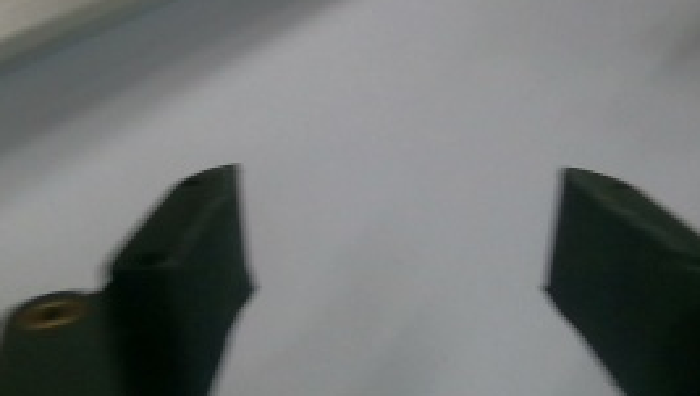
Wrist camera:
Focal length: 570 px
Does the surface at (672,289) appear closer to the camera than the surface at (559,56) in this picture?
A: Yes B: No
A
